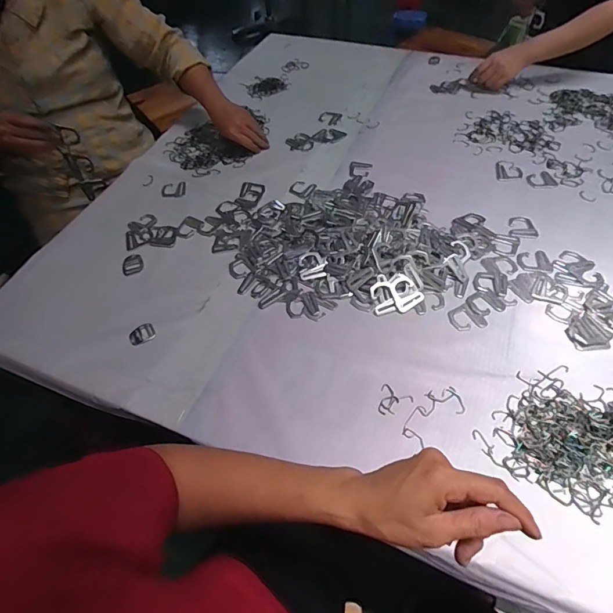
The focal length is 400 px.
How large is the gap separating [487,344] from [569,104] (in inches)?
30.35

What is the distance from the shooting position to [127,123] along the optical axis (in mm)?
1030

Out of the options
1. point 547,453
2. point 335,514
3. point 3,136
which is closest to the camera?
point 335,514

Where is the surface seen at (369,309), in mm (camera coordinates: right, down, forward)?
(102, 4, 654)

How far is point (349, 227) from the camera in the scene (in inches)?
28.97

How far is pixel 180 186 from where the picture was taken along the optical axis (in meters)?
0.894

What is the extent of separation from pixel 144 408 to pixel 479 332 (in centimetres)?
50.9

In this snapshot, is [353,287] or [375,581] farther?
[375,581]

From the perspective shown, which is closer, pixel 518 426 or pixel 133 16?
pixel 518 426

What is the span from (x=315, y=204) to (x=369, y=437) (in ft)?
1.521

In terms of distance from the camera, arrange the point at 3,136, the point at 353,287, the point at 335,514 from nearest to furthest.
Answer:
1. the point at 335,514
2. the point at 353,287
3. the point at 3,136

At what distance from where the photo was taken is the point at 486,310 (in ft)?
2.103

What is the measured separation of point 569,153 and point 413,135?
33.4cm

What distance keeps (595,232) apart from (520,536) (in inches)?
22.02

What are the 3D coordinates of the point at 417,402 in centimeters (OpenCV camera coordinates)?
(15.2, 13.2, 55.7)

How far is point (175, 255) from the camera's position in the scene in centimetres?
76.0

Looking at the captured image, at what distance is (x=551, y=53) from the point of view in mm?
1020

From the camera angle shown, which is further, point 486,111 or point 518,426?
point 486,111

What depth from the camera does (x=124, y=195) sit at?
88.1 cm

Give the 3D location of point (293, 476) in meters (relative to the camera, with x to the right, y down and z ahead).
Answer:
(-0.011, 0.144, 0.342)

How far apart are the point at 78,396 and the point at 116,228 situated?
0.337m

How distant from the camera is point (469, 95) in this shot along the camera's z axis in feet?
3.456

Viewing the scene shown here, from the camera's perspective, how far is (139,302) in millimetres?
692
